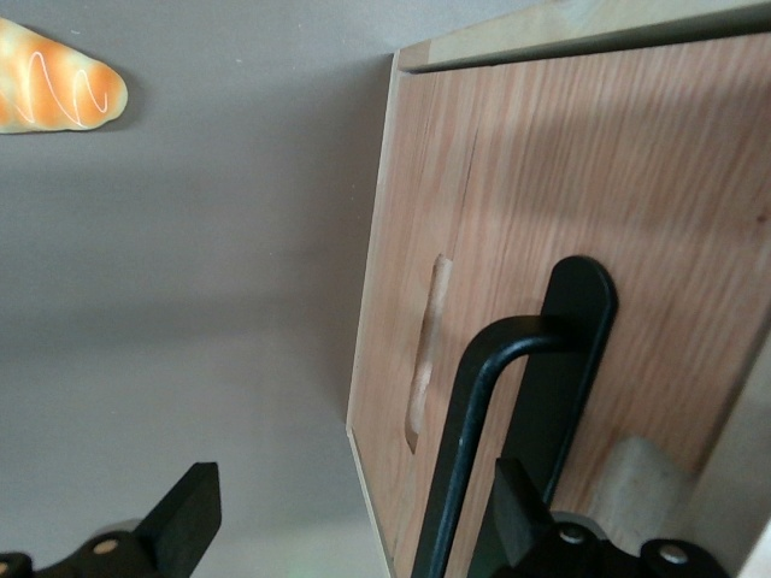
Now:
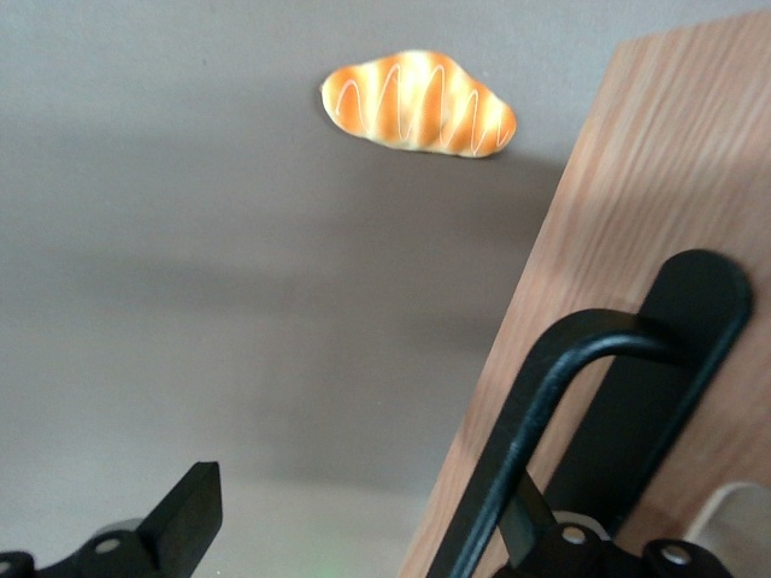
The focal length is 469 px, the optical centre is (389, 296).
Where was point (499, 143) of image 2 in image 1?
[103, 110]
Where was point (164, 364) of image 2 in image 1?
out of view
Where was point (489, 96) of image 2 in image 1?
[65, 56]
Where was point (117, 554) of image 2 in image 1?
on the gripper
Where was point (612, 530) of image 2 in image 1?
moved
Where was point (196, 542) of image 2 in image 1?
on the gripper
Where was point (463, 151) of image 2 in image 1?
[65, 124]
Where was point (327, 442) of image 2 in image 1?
[71, 464]
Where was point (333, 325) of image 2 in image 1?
[18, 341]
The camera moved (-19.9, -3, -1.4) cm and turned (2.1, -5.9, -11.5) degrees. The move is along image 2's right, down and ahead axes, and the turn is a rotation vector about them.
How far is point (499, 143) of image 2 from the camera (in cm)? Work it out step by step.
In image 1: (103, 110)
Lens distortion: small
Without the rotation = (103, 110) rotated by (-2.1, 5.9, 11.5) degrees = (206, 93)
Parallax in x = 206 − 499 = -293 px
Pixels from centre = 206 − 389 = -183 px
Depth = (focal length × move right − pixels from centre × move ahead) / parallax = (469 × (-19.9) − (-183) × (-1.4)) / (-293) = (-9333.1 − 256.2) / (-293) = -9589.3 / (-293) = 32.7 cm
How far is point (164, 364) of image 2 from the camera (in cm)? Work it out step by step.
In image 1: out of view, so can't triangulate
Estimated depth ≈ 39.3 cm
